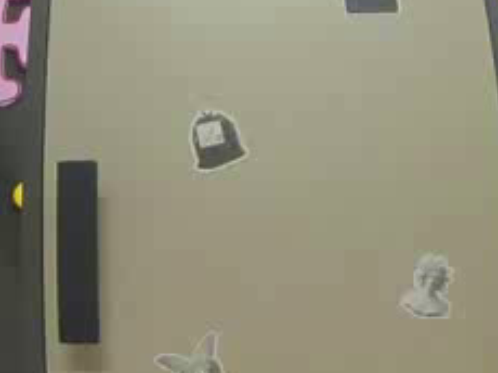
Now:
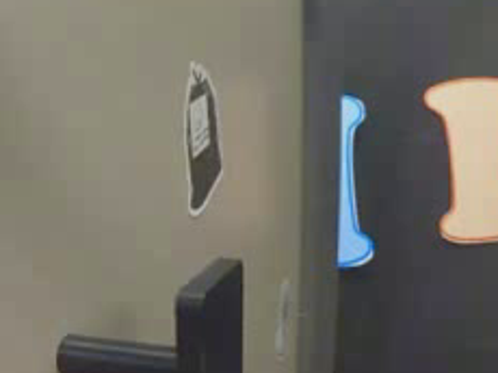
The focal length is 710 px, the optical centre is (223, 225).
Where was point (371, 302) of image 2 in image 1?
out of view
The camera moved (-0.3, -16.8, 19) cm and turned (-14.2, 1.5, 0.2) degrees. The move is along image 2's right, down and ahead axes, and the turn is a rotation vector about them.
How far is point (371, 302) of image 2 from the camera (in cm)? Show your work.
Match in image 1: out of view, so can't triangulate
Depth by eye: about 123.9 cm
